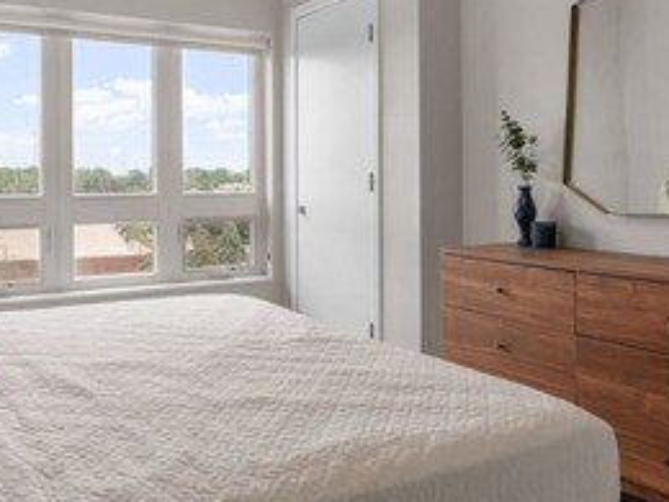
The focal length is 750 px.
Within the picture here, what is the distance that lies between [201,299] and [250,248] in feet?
7.00

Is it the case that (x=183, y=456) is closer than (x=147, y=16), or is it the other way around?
(x=183, y=456)

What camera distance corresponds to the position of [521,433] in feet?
4.82

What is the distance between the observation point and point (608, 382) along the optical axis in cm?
242

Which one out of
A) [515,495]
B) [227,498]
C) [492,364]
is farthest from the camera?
[492,364]

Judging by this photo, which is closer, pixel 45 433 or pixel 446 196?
pixel 45 433

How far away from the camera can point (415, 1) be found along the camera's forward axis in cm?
347

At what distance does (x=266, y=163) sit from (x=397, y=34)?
1.44 metres

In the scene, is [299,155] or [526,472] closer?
[526,472]

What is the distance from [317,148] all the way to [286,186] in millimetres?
429

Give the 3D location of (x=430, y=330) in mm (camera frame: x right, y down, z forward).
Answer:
(473, 366, 3673)

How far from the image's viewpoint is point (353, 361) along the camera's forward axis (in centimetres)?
190

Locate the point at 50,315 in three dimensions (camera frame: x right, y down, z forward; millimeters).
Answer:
(-905, 191, 2499)

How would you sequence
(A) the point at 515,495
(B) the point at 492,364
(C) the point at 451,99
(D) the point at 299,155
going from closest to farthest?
(A) the point at 515,495
(B) the point at 492,364
(C) the point at 451,99
(D) the point at 299,155

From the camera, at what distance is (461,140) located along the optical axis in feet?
12.0

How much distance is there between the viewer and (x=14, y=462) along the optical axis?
133cm

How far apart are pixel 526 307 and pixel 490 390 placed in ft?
3.58

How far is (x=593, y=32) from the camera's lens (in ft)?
9.48

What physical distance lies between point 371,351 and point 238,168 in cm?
292

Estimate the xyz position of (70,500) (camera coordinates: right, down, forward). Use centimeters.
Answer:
(-38, 36, 118)

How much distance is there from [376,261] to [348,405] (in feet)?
7.65

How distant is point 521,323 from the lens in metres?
2.73

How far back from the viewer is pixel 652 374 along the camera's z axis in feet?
7.48
